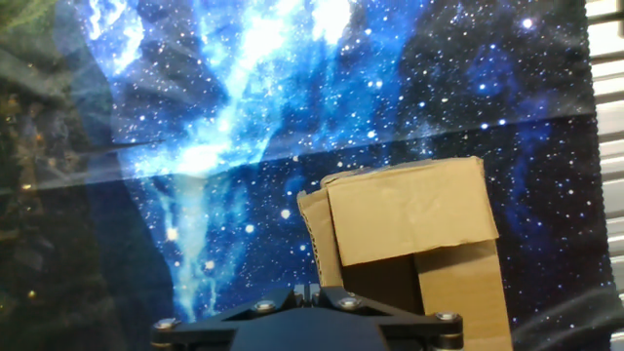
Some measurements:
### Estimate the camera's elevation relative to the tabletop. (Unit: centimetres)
About 44.1 centimetres

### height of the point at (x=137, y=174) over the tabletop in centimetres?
About 0.0 centimetres

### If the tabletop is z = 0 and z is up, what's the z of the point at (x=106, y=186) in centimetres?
About 0.0 centimetres

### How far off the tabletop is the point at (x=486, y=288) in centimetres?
About 13.2 centimetres

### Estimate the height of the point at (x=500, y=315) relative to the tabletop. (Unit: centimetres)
About 13.3 centimetres

